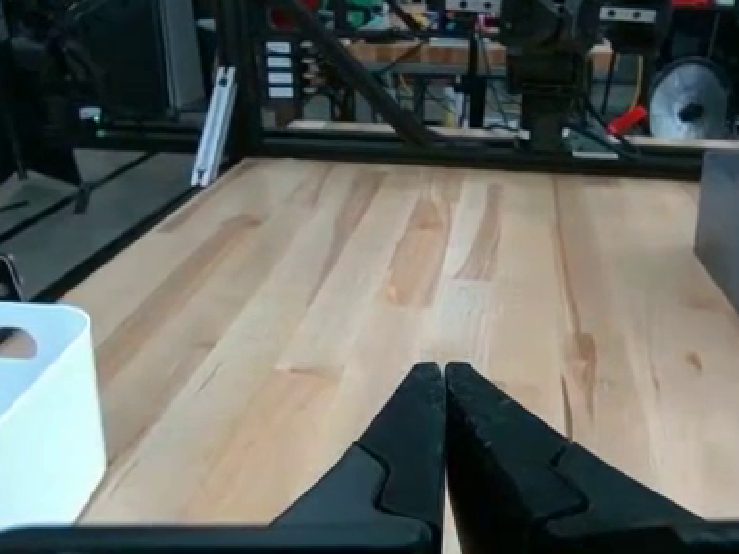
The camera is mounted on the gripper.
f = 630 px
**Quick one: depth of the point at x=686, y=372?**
Looks like 37.2 cm.

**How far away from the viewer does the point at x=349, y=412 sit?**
Estimated at 35.0 cm.

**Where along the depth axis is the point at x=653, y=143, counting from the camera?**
73.5 cm from the camera.

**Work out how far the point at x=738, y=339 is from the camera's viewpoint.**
Estimated at 40.2 cm.

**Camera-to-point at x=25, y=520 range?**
25.7 cm.

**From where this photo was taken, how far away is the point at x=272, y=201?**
64.9 cm, roughly.

